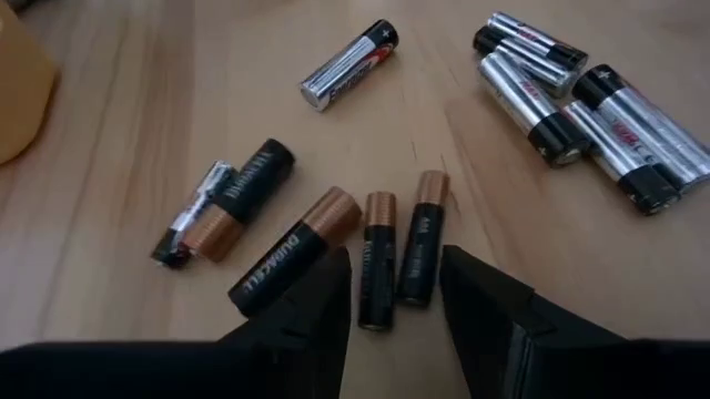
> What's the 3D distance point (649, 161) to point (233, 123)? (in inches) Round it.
6 inches
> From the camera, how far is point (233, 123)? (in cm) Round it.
16 centimeters
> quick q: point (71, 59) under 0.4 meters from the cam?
yes
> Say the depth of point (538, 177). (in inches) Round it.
5 inches
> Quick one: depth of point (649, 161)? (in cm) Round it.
11 centimeters
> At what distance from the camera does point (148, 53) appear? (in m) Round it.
0.20 meters
